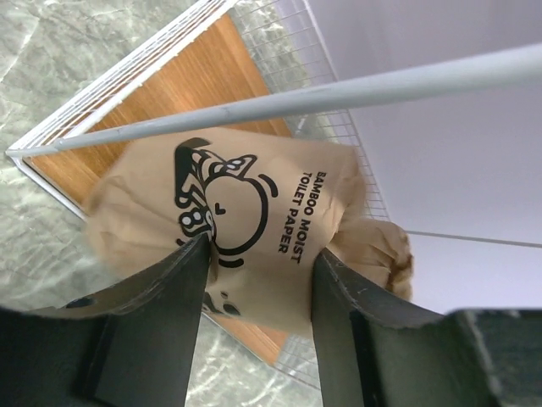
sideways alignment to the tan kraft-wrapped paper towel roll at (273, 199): 0.7 cm to the right
